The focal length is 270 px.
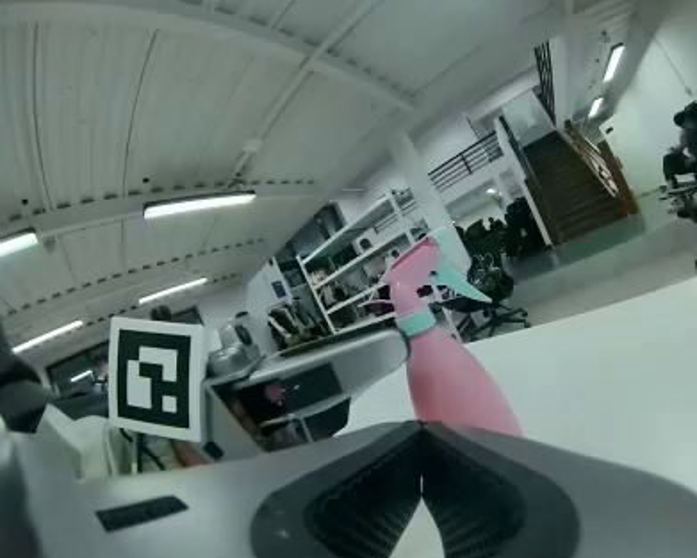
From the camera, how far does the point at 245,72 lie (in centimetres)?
186.4

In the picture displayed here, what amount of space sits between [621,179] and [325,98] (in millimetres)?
4146

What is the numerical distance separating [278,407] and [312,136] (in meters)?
3.37

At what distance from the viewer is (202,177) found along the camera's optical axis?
2920 millimetres

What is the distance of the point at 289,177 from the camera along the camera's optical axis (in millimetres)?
3696

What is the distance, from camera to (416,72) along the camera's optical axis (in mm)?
2439

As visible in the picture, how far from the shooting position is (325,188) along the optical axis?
12.893 feet

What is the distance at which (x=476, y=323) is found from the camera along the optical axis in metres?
2.87

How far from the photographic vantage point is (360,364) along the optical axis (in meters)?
0.16

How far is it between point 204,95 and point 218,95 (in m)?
0.12

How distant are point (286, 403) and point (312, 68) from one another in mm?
2423

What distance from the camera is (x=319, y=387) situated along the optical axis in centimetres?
15.5

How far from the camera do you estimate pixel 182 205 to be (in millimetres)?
2648

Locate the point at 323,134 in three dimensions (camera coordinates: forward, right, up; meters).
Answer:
(3.056, -0.347, 1.692)

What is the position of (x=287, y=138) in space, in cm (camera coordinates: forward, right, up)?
(289.8, -72.0, 154.9)

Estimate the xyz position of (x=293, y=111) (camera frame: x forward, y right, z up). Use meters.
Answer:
(2.509, -0.605, 1.640)

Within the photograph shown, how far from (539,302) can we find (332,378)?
3.09m
